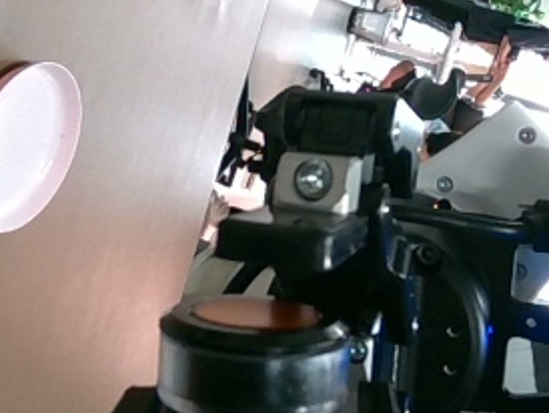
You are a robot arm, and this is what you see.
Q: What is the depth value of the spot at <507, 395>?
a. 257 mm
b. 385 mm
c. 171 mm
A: a
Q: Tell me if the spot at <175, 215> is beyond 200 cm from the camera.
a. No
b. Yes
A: a
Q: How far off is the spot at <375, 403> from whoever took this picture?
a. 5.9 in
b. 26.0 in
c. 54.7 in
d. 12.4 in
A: a
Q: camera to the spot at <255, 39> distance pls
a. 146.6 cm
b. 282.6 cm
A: a
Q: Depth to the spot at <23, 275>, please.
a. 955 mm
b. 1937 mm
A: a
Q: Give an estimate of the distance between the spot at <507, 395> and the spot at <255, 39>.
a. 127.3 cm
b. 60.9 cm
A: a
